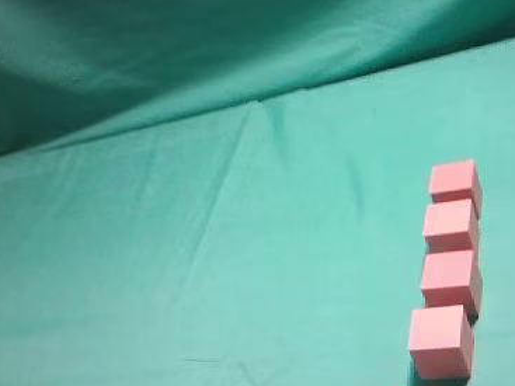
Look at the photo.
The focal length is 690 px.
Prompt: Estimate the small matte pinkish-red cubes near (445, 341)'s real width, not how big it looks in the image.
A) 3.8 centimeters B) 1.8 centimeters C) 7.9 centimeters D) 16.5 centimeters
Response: A)

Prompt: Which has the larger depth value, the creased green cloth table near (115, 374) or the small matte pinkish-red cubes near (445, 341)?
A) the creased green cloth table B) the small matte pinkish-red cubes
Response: A)

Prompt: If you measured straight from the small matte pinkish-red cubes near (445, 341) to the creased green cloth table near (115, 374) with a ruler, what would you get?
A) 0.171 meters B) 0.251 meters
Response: B)

